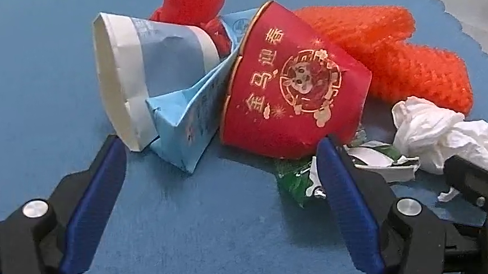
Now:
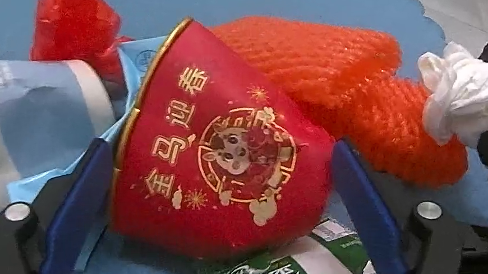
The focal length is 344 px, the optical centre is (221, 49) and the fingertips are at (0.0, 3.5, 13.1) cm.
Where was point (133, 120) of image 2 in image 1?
[238, 62]
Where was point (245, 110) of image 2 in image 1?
[308, 51]
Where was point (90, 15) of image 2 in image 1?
out of view
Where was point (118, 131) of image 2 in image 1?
[226, 70]
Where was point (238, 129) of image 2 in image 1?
[304, 63]
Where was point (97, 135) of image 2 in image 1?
[207, 72]
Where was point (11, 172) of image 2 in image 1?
[145, 95]
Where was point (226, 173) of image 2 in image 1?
[298, 93]
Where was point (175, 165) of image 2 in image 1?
[265, 90]
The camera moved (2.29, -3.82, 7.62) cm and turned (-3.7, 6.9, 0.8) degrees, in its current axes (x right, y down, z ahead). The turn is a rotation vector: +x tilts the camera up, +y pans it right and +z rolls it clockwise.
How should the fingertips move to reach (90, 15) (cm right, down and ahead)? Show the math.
Match in image 1: out of view, so can't triangulate
Depth by eye ≈ 15.2 cm
Right of the camera ≈ -6.1 cm
Down from the camera ≈ -1.6 cm
From the fingertips = (right, down, depth) − fingertips = (-6.1, -1.6, 15.2) − (0.0, 3.5, 13.1) = (-6.1, -5.1, 2.1) cm
Is that point where the fingertips would close? no
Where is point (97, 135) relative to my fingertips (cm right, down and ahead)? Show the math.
Match in image 1: (207, 72)
Lens distortion: large, but it mostly cancels out here
Without the rotation = (207, 72) rotated by (3.7, -6.9, -0.8) degrees = (165, 50)
Shift in y = 50 − 135 = -85 px
Pixels from centre = 50 − 49 = 1 px
Depth = (focal length × move down − pixels from centre × move ahead) ÷ shift = (344 × (-3.82) − 1 × 7.62) ÷ (-85) = (-1314.08 − 7.62) ÷ (-85) = -1321.7 ÷ (-85) = 15.5 cm
Right of the camera ≈ -6.0 cm
Down from the camera ≈ 4.2 cm
From the fingertips = (right, down, depth) − fingertips = (-6.0, 4.2, 15.5) − (0.0, 3.5, 13.1) = (-6.0, 0.7, 2.4) cm
Is that point where the fingertips would close? no
